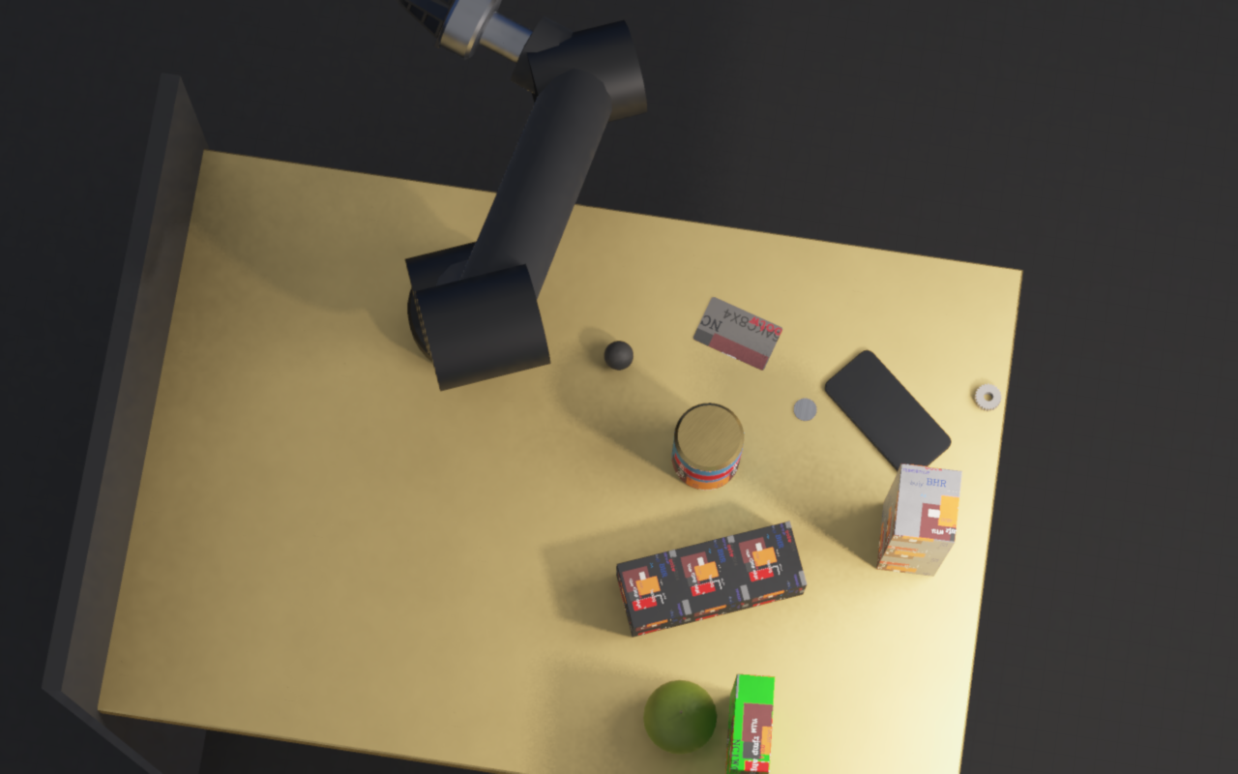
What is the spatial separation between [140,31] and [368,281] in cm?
109.7

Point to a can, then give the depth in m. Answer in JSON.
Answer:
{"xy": [707, 446], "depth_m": 3.280}

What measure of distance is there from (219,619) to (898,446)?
75.5 cm

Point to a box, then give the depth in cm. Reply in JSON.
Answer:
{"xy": [750, 725], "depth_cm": 316.4}

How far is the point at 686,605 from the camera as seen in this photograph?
3.285m

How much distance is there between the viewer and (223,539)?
3.365m

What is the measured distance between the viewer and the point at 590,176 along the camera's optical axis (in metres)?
4.338

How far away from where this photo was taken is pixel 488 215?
125.50 inches

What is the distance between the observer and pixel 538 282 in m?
3.136

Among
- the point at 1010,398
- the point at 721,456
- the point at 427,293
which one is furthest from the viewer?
the point at 1010,398

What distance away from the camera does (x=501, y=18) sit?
3.375 metres

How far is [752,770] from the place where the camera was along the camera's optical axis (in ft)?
10.348

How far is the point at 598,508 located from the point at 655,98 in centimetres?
112.7

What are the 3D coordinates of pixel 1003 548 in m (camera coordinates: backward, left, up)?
(-4.222, -0.520, -0.218)

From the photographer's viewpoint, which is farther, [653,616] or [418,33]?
[418,33]

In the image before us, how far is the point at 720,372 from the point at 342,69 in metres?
1.163

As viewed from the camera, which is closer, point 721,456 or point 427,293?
point 427,293

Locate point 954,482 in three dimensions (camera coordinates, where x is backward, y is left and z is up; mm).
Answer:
(-3178, -341, -97)

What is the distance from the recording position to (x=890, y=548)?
323.5 cm
